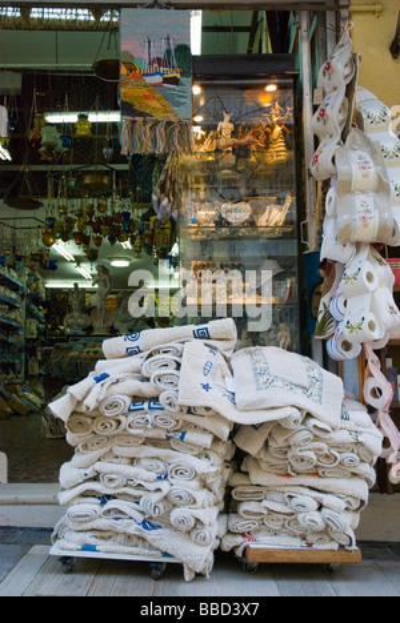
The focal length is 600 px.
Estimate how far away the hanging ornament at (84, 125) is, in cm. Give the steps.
Edge pixels: (83, 112), (83, 137)
Actual size: about 24.6 cm
Size in the image = 137 - 112 = 25 px
Distance = focal length * actual size / size in the image = 600 * 24.6 / 25 = 590.4 cm
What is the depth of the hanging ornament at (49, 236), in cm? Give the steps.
Edge pixels: (48, 227), (48, 248)
Actual size: about 25.9 cm
Size in the image = 248 - 227 = 21 px
Distance = focal length * actual size / size in the image = 600 * 25.9 / 21 = 740.0 cm
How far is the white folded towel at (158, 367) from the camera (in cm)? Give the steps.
Edge pixels: (141, 370), (181, 360)
Actual size: about 18.3 cm
Size in the image = sqrt((181 - 141)^2 + (370 - 360)^2) = 41 px
Distance = focal length * actual size / size in the image = 600 * 18.3 / 41 = 267.8 cm
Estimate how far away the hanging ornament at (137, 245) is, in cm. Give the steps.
Edge pixels: (137, 233), (137, 257)
Actual size: about 33.5 cm
Size in the image = 257 - 233 = 24 px
Distance = focal length * actual size / size in the image = 600 * 33.5 / 24 = 837.5 cm
